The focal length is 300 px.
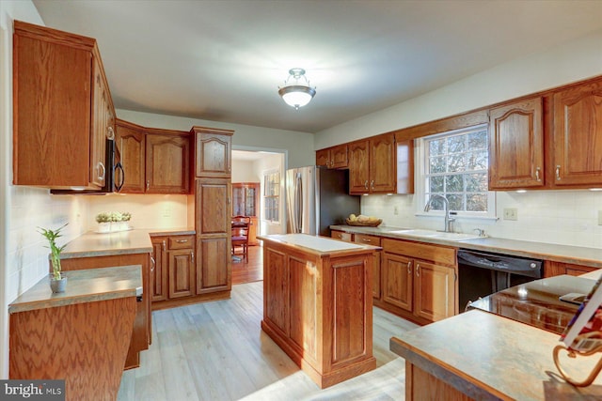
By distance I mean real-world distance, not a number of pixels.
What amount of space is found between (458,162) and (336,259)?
2146mm

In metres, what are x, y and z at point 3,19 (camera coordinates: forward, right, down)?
(1.38, -1.39, -0.85)

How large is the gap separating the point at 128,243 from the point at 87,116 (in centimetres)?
133

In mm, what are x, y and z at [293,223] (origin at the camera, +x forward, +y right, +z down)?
(4605, -110, 352)

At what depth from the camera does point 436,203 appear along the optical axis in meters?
3.60

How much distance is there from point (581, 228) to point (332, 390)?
232 centimetres

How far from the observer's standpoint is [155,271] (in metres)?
3.51

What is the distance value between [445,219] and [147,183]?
12.0ft

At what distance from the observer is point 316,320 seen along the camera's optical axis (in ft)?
6.86

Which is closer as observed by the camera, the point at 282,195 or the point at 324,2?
the point at 324,2

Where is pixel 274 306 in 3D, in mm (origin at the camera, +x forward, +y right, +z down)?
(2756, -250, 991)

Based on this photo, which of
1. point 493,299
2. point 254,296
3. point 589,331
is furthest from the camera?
point 254,296

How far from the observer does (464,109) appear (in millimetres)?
2986

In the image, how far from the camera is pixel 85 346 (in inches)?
62.0

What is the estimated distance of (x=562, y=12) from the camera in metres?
1.93

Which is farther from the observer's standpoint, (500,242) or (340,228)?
(340,228)

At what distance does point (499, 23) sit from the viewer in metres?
2.04

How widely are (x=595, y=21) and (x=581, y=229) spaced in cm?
152

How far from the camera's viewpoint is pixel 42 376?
149 cm

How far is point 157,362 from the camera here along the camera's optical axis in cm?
238

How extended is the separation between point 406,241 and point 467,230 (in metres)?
0.67

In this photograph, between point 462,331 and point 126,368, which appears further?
point 126,368

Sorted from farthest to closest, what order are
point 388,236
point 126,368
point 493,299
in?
point 388,236 → point 126,368 → point 493,299
